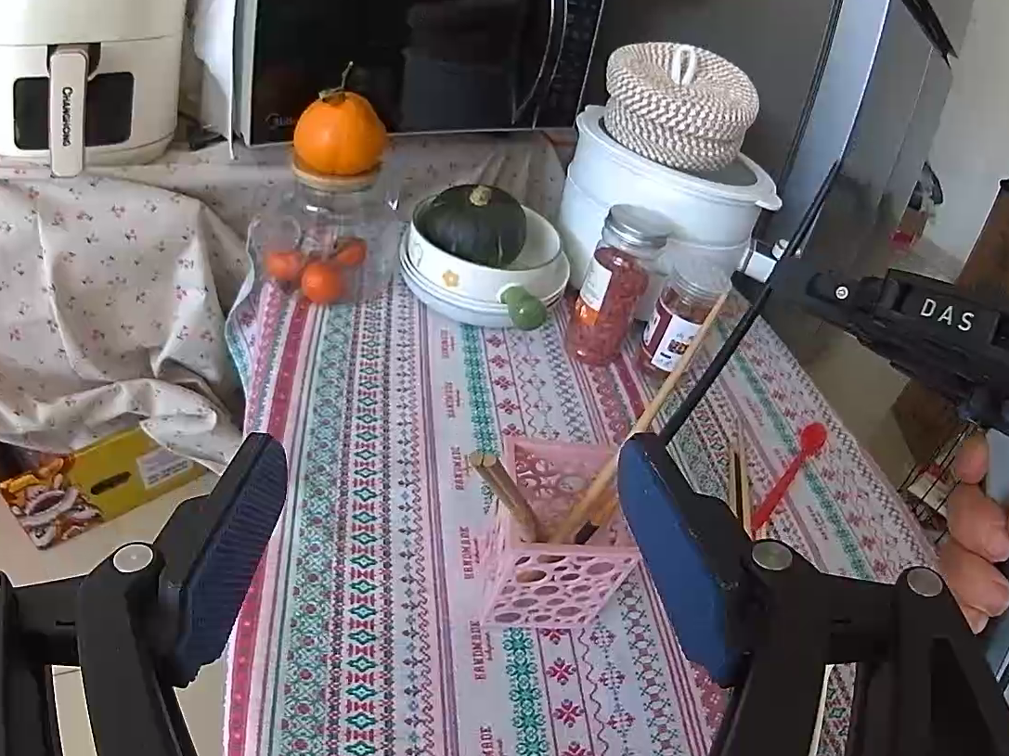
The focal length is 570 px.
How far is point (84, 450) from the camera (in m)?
0.537
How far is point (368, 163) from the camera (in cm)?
49.4
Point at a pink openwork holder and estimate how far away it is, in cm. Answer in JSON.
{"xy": [556, 557], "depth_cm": 26.3}
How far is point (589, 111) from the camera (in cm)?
64.5
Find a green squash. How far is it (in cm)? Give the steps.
Pixel: (482, 252)
Edge pixels: (428, 202), (525, 242)
Size in the image = √((525 − 428)² + (242 − 202)²) = 105 px
Physical size ≈ 10.2 cm
Distance = focal length × physical size / size in the image = 570 × 10.2 / 105 = 55.4 cm
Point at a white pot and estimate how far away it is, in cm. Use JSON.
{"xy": [658, 198], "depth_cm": 52.5}
